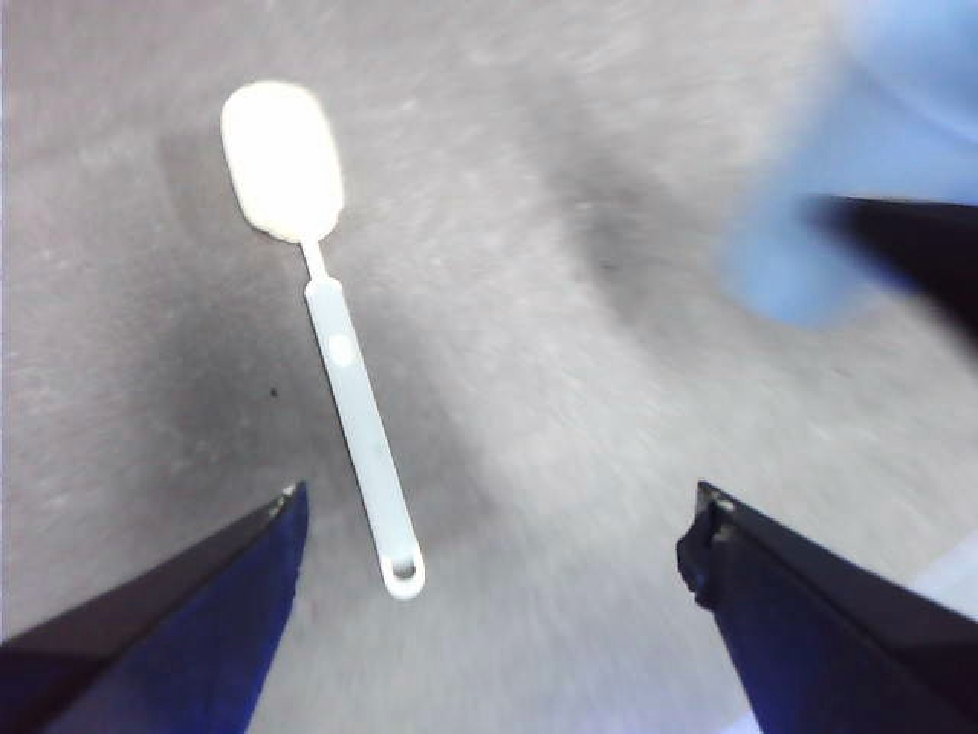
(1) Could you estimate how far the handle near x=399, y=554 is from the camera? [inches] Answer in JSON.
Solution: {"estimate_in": 13.0}
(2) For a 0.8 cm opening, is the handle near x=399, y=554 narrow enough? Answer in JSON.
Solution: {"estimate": false}
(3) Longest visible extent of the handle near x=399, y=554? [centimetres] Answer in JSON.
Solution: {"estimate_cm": 16.8}
